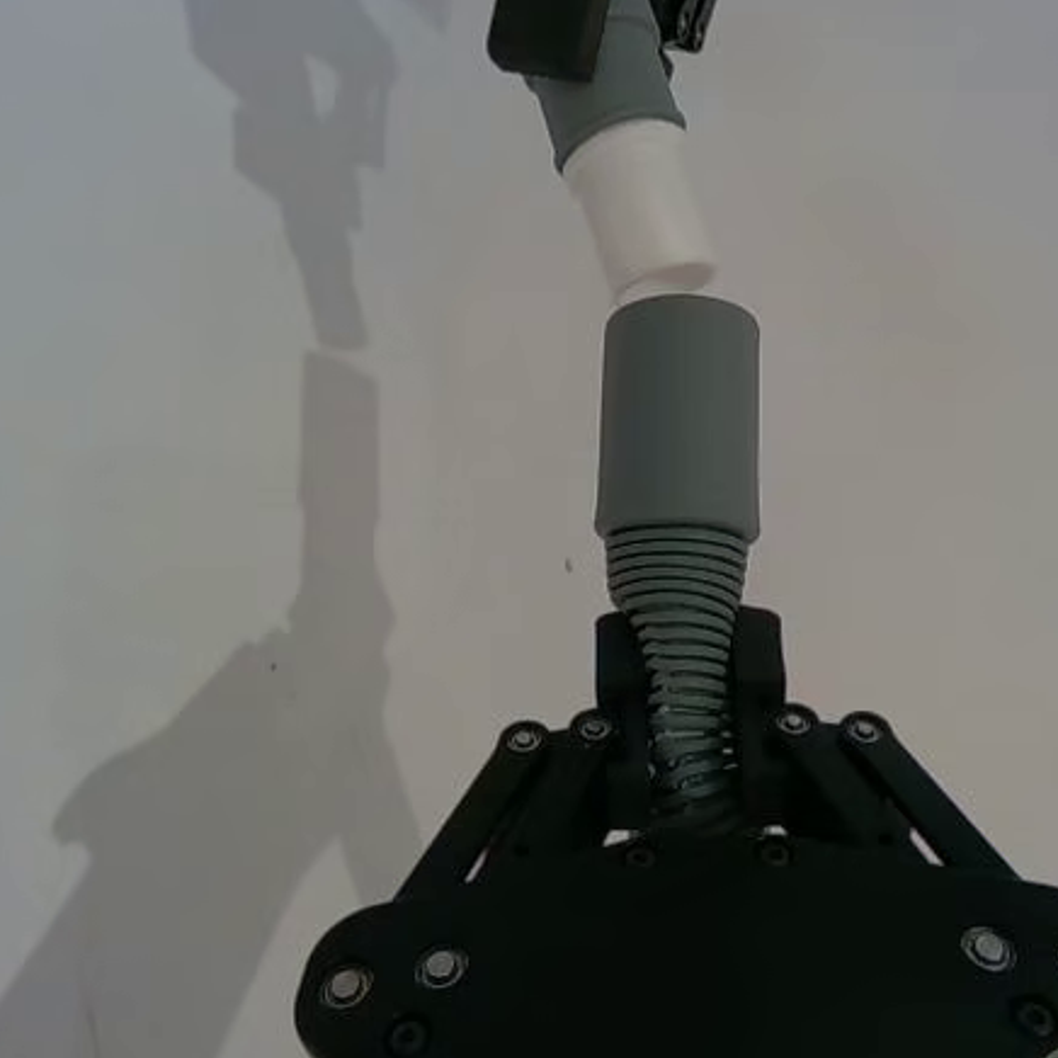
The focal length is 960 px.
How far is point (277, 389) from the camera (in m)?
0.245
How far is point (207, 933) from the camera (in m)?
0.201
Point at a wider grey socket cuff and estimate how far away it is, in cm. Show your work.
Location: (680, 353)
Opposite edges: (677, 526), (688, 293)
Apparent span = sqrt((688 - 677)^2 + (526 - 293)^2) = 233 px
True span ≈ 4.3 cm
Distance = focal length * true span / apparent span = 960 * 4.3 / 233 = 17.7 cm
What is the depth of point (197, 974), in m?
0.197
